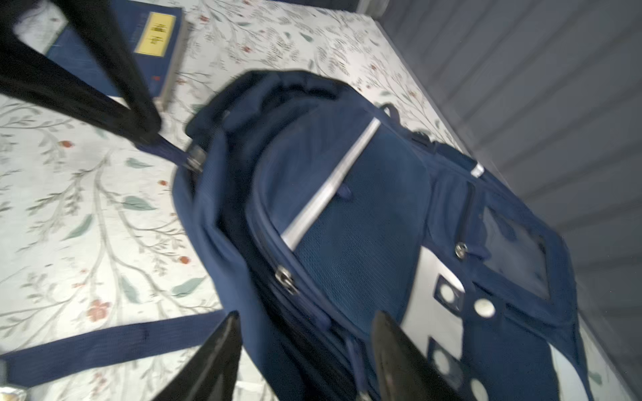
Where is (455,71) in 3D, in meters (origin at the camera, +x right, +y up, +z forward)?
(0.281, 0.225, 0.439)

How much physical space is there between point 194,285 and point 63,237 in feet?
0.383

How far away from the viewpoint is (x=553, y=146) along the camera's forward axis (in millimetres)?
328

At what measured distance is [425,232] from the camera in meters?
0.239

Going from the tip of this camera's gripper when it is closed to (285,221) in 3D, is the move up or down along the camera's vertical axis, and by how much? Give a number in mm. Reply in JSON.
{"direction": "up", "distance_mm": 32}

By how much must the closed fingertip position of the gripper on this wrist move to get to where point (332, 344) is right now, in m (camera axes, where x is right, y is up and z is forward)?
(0.015, -0.043, 0.057)

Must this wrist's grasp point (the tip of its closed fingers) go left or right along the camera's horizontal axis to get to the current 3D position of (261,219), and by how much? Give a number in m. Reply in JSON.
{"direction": "left", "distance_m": 0.035}

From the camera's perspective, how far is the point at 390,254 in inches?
7.74

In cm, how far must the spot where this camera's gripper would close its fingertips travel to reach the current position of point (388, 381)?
3.4

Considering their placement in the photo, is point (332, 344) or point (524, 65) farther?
point (524, 65)

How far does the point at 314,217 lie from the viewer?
0.179 m

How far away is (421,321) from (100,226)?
29.4 centimetres

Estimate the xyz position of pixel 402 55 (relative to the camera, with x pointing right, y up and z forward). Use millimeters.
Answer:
(221, 314, 542)

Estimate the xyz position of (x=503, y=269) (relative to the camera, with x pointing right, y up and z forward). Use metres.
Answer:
(0.207, -0.075, 0.242)

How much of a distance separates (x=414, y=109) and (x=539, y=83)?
0.170 m

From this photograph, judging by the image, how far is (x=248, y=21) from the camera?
411 millimetres

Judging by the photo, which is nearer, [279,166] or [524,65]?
[279,166]

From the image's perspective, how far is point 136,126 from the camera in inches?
4.64

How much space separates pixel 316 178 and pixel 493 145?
1.245ft

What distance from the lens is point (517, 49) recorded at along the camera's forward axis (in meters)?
0.350

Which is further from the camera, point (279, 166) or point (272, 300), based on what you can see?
point (279, 166)

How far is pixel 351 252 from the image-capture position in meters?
0.181

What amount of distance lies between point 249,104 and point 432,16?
0.473 metres

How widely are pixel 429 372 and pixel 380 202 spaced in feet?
0.534

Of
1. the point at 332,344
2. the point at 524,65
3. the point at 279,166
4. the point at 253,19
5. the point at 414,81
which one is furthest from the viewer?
the point at 414,81

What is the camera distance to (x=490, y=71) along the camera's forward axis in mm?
386

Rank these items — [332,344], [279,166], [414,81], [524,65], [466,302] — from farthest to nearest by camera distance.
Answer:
[414,81] → [524,65] → [466,302] → [279,166] → [332,344]
